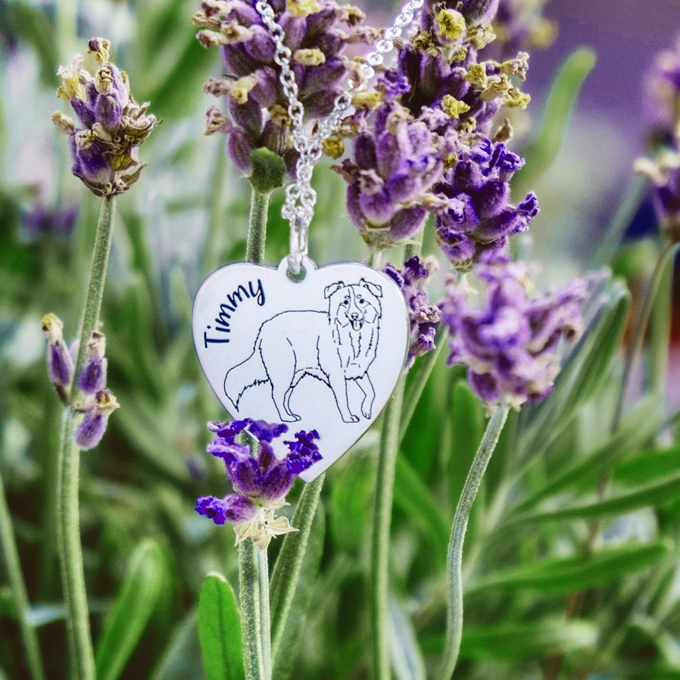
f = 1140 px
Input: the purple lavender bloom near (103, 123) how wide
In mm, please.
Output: 11
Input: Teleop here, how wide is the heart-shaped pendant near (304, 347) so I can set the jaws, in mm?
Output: 23
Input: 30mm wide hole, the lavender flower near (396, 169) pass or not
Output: Yes
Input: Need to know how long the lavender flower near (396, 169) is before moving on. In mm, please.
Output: 19
